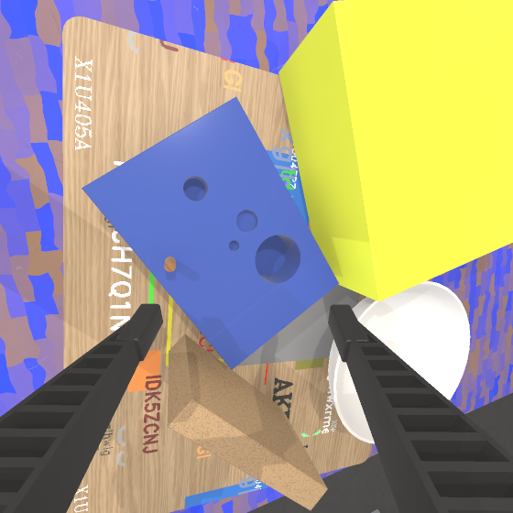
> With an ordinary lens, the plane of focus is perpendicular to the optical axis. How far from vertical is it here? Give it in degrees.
70°.
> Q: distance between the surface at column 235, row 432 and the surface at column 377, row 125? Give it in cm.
22.5 centimeters.
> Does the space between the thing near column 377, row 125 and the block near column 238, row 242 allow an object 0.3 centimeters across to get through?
Yes.
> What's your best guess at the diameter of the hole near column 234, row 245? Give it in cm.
0.8 centimeters.
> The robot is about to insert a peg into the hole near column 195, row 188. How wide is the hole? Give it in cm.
1.7 centimeters.
